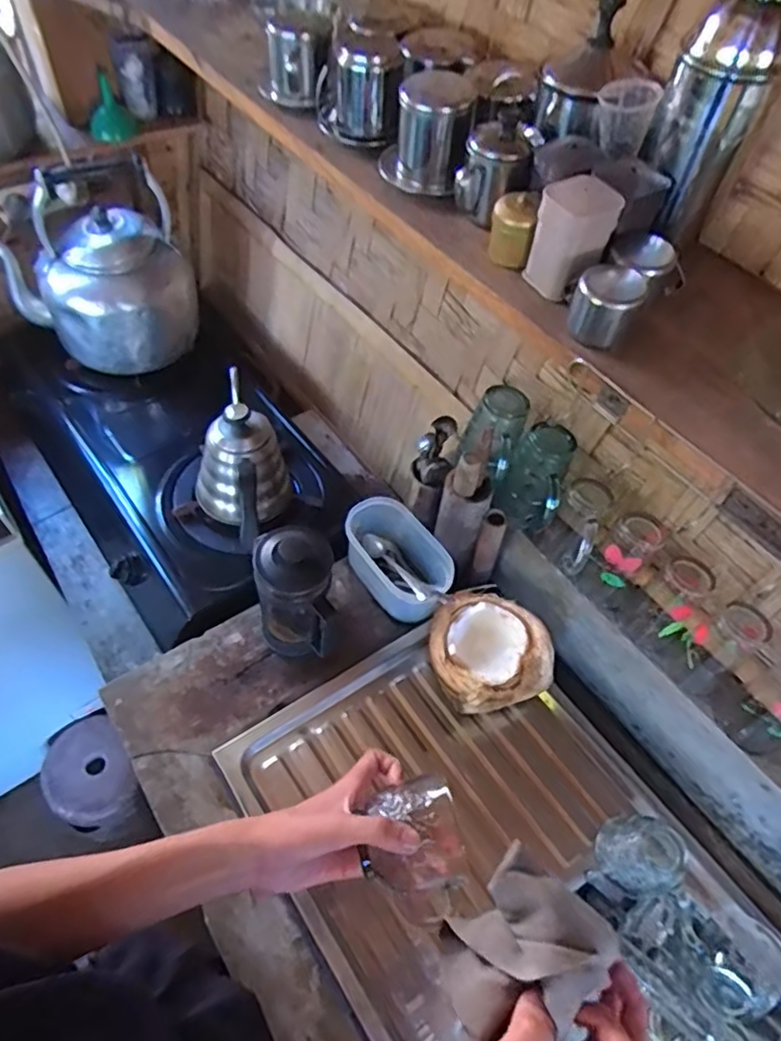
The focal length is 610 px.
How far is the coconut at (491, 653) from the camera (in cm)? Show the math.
Edges: (429, 653), (555, 653)
Real span ≈ 15.5 cm
Span in the image = 555 - 429 = 126 px
Depth = focal length · real span / span in the image = 610 · 15.5 / 126 = 75.0 cm
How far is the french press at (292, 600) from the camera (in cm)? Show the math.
Edges: (292, 525), (292, 658)
Real span ≈ 16.1 cm
Span in the image = 658 - 525 = 133 px
Depth = focal length · real span / span in the image = 610 · 16.1 / 133 = 73.8 cm
